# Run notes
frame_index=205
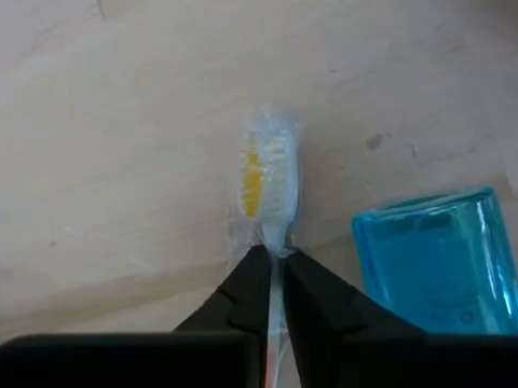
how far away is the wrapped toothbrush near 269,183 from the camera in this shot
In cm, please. Approx. 9.7 cm
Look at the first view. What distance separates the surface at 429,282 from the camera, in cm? Approx. 8.1 cm
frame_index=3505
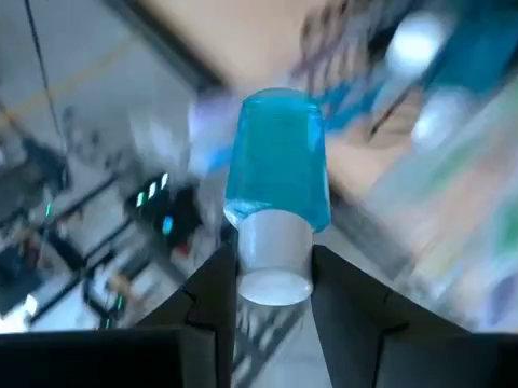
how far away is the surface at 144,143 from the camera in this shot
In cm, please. Approx. 266.7 cm
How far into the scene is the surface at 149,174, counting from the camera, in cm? Approx. 297.6 cm
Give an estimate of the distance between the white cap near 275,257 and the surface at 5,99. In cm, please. Approx. 422.9 cm
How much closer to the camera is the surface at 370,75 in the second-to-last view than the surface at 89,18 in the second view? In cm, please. 198.2 cm
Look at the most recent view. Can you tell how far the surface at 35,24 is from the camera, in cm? Approx. 264.7 cm
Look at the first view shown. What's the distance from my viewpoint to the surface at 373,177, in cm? Approx. 9.6 cm
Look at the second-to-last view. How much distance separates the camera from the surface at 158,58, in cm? Approx. 10.2 cm
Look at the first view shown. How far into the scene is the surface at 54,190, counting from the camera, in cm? Approx. 11.3 cm
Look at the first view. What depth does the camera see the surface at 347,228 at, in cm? Approx. 9.7 cm
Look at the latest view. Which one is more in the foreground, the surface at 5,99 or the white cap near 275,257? The white cap near 275,257
